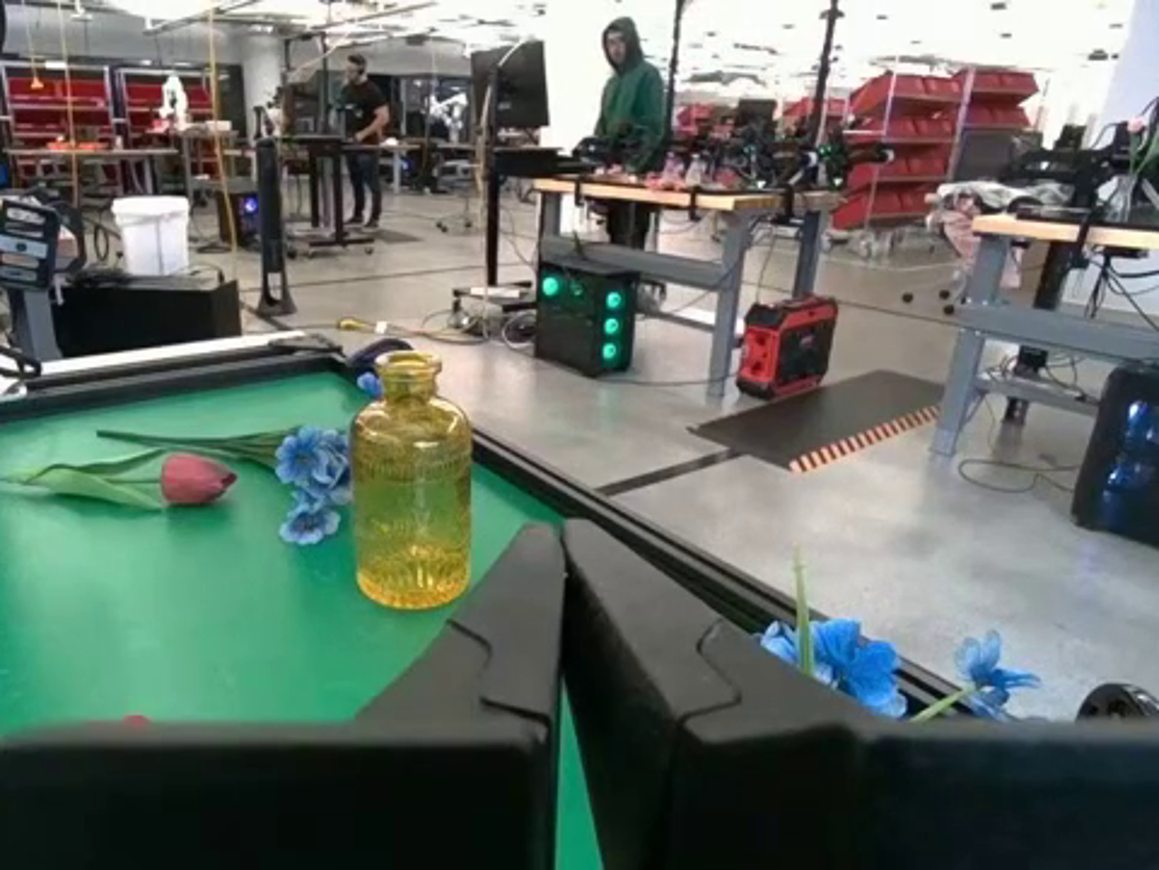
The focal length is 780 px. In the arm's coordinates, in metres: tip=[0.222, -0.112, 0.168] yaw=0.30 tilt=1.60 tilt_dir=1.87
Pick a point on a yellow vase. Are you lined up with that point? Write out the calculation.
Yellow vase: at (409, 426)
Where the gripper would land if it went straight down: below the image
Error right in the image ≈ -0.038 m
Error up in the image ≈ 0.277 m
Image right, in the arm's axes = (cos(yaw), sin(yaw)) = (cos(0.30), sin(0.30)) = (0.955, 0.296)
Image up, in the arm's axes = (-sin(yaw), cos(yaw)) = (-0.296, 0.955)
Move = error right × image right + error up × image up = -0.038 × (0.955, 0.296) + 0.277 × (-0.296, 0.955) = (-0.118, 0.253) m
Target = tip + move = (0.222, -0.112) + (-0.118, 0.253) = (0.104, 0.141) m
Length of the move = √((-0.118)² + 0.253²) = 0.279 m
Lined up (within 0.02 m)? 0.279 ≥ 0.02, so no
